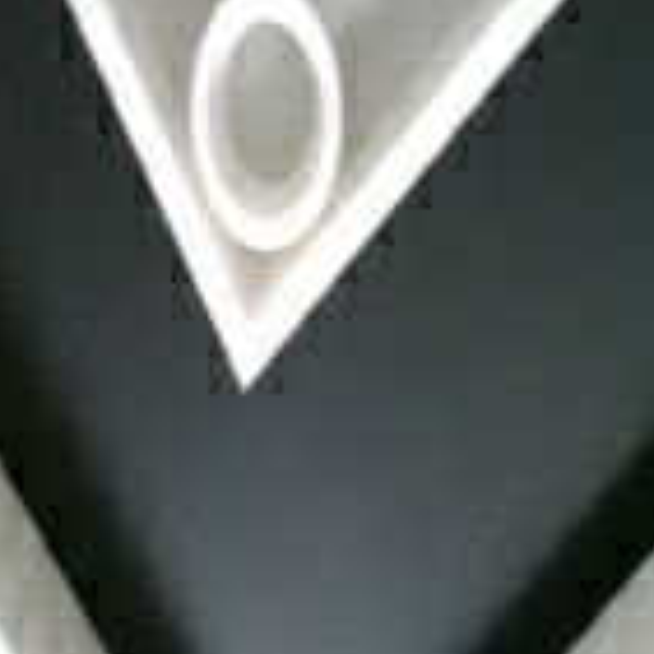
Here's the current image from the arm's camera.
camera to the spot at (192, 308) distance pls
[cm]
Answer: 19.1 centimeters
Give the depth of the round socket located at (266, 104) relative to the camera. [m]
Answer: 0.181 meters
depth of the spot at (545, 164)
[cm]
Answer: 18.8 centimeters
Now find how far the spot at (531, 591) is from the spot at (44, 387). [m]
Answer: 0.137 meters
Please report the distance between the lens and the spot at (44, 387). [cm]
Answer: 19.2 centimeters
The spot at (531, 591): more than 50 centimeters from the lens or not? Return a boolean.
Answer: False
